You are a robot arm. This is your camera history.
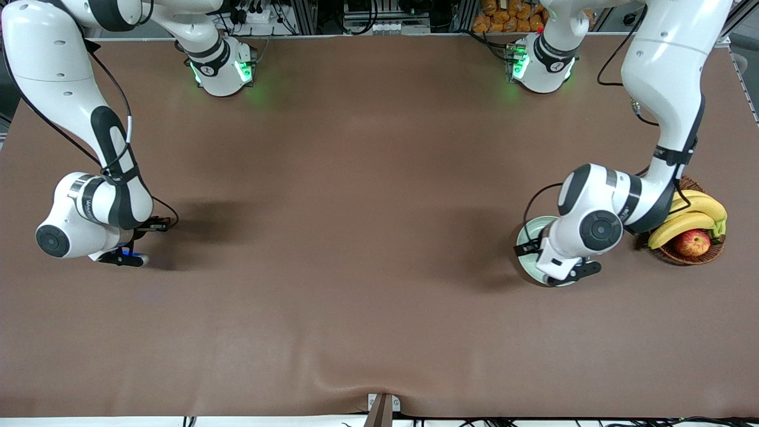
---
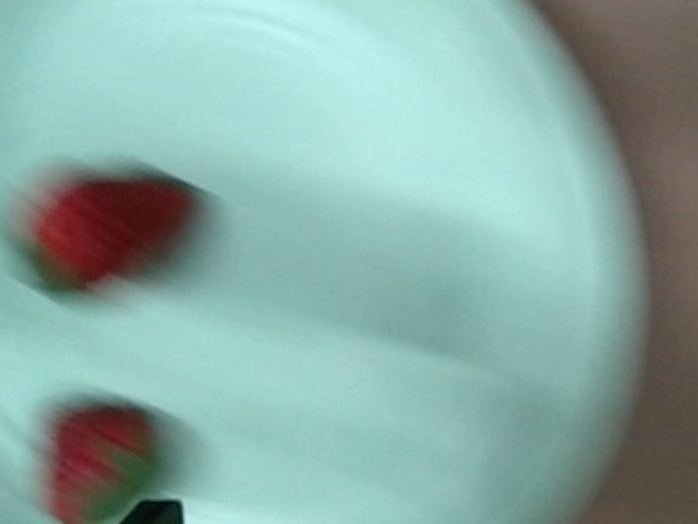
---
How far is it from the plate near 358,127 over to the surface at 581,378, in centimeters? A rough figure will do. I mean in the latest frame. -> Approximately 8 cm
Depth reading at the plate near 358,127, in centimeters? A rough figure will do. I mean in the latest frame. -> Approximately 20 cm
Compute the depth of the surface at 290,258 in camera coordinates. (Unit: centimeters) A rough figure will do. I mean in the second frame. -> Approximately 22 cm
